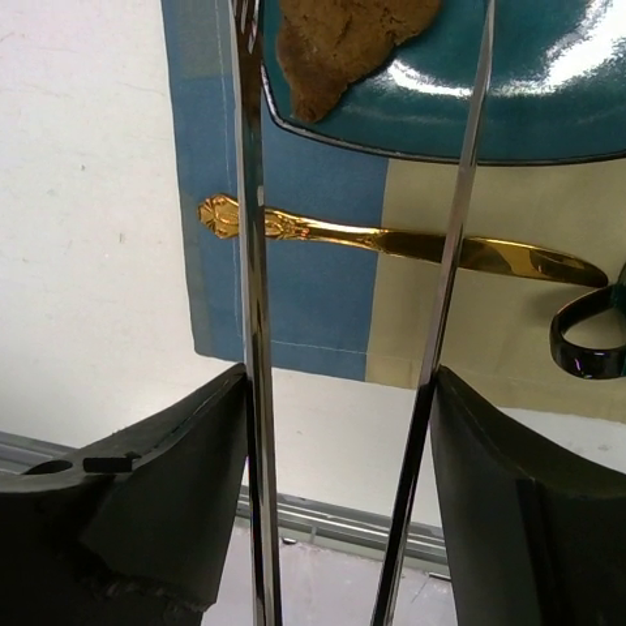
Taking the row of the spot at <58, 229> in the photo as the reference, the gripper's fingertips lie below it.
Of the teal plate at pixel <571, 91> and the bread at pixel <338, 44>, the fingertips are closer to the bread.
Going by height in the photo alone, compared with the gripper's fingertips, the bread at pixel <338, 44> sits higher.
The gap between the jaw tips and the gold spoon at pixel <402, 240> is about 14.3cm.
